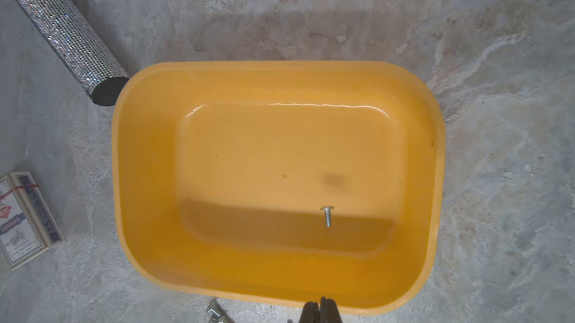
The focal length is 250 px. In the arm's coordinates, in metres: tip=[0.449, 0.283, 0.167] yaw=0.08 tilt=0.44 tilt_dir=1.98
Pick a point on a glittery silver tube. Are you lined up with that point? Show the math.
Glittery silver tube: at (53, 14)
Spot straight below the gripper: (342, 220)
Offset right in the image: about -0.263 m
Offset up in the image: about 0.178 m
Image right, in the arm's axes = (cos(yaw), sin(yaw)) = (cos(0.08), sin(0.08)) = (0.997, 0.080)
Image up, in the arm's axes = (-sin(yaw), cos(yaw)) = (-0.080, 0.997)
Move = offset right * image right + offset up * image up = -0.263 * (0.997, 0.080) + 0.178 * (-0.080, 0.997) = (-0.276, 0.156) m
Goal = tip + move = (0.449, 0.283) + (-0.276, 0.156) = (0.173, 0.439) m
Length of the move = sqrt((-0.276)^2 + 0.156^2) = 0.317 m
Lined up (within 0.02 m)? 0.317 >= 0.02, so no
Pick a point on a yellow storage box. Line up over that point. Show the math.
Yellow storage box: at (122, 166)
Spot straight below the gripper: (342, 220)
Offset right in the image: about -0.173 m
Offset up in the image: about 0.048 m
Image right, in the arm's axes = (cos(yaw), sin(yaw)) = (cos(0.08), sin(0.08)) = (0.997, 0.080)
Image up, in the arm's axes = (-sin(yaw), cos(yaw)) = (-0.080, 0.997)
Move = offset right * image right + offset up * image up = -0.173 * (0.997, 0.080) + 0.048 * (-0.080, 0.997) = (-0.176, 0.034) m
Goal = tip + move = (0.449, 0.283) + (-0.176, 0.034) = (0.273, 0.317) m
Length of the move = sqrt((-0.176)^2 + 0.034^2) = 0.179 m
Lined up before the move (within 0.02 m)? 0.179 >= 0.02, so no
